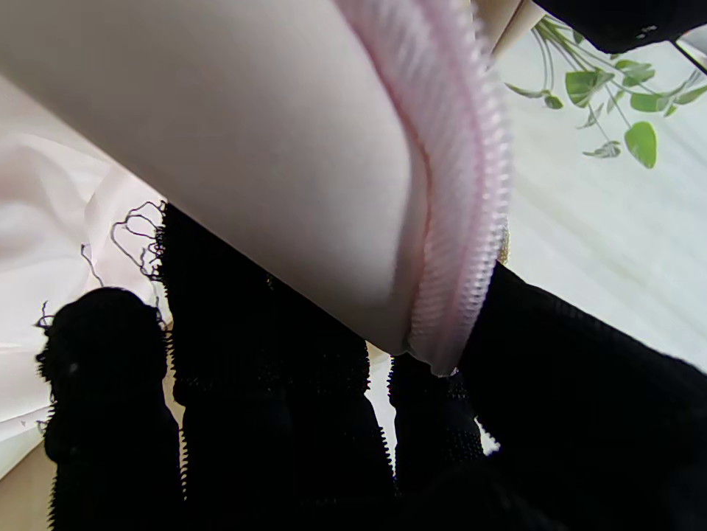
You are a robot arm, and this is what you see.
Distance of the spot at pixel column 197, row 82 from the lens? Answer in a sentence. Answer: The picture puts the spot at pixel column 197, row 82 at a depth of 6.1 cm.
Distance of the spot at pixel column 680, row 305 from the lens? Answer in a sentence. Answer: The picture puts the spot at pixel column 680, row 305 at a depth of 63.2 cm.
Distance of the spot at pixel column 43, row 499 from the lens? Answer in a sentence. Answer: The picture puts the spot at pixel column 43, row 499 at a depth of 35.5 cm.
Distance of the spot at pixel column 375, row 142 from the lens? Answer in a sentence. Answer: The picture puts the spot at pixel column 375, row 142 at a depth of 6.7 cm.
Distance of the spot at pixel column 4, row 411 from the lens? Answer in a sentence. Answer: The picture puts the spot at pixel column 4, row 411 at a depth of 27.9 cm.
